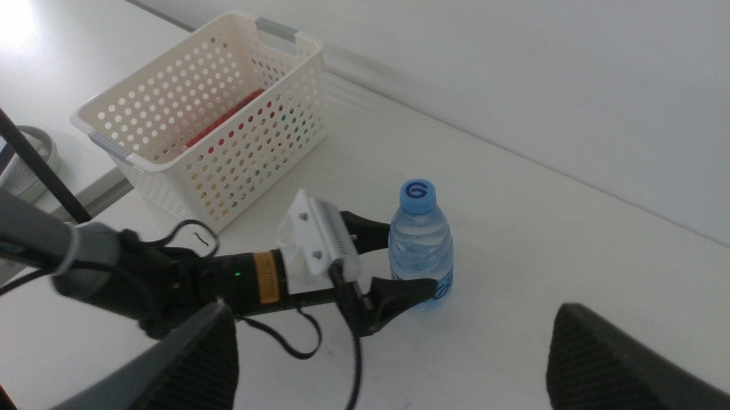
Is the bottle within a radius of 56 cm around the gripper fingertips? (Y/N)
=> Y
